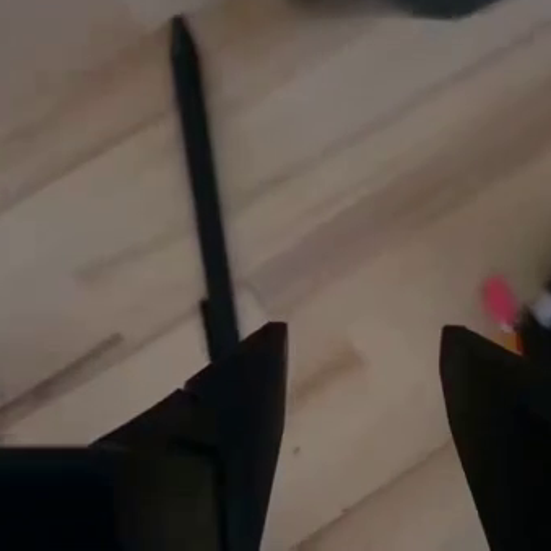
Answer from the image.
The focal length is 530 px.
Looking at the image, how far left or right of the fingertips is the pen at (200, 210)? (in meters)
Left by 0.057m.
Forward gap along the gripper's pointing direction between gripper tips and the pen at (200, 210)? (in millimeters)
95mm.
